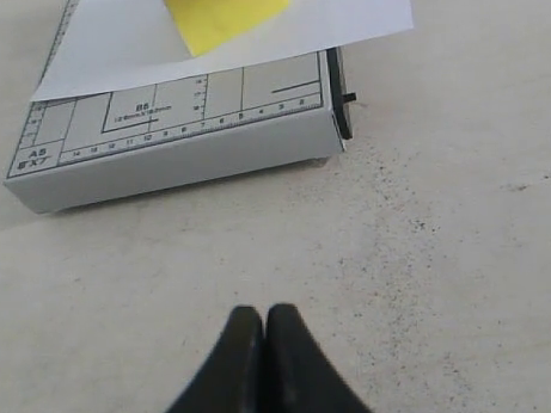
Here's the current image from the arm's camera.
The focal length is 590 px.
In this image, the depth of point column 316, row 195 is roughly 28.7 centimeters.
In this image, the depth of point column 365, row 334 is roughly 23.8 centimeters.
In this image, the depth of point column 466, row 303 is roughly 23.3 centimeters.
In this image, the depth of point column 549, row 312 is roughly 22.2 centimeters.
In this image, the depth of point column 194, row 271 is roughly 28.3 centimeters.
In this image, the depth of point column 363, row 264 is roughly 25.7 centimeters.
